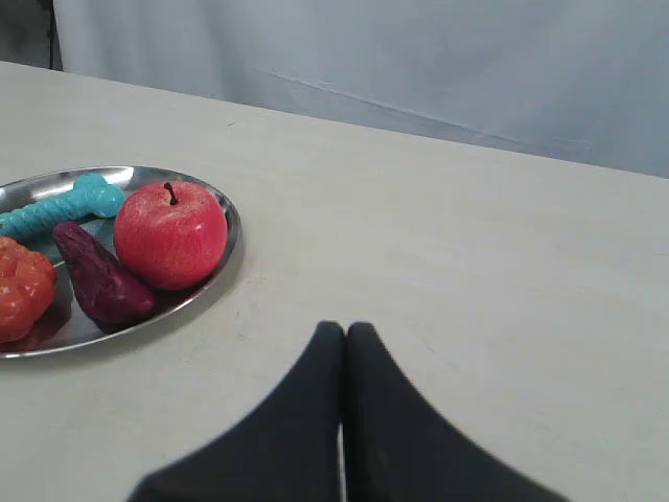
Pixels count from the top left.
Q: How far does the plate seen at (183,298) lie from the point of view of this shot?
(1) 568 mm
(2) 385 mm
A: 2
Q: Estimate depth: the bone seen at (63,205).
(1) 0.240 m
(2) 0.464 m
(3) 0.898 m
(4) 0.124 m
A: 2
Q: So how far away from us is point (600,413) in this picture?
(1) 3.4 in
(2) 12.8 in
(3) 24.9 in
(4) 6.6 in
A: 2
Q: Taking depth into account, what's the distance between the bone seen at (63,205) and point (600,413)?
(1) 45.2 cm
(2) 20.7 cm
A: 1
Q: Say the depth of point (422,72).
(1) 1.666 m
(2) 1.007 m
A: 2
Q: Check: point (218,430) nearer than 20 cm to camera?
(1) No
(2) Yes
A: 1
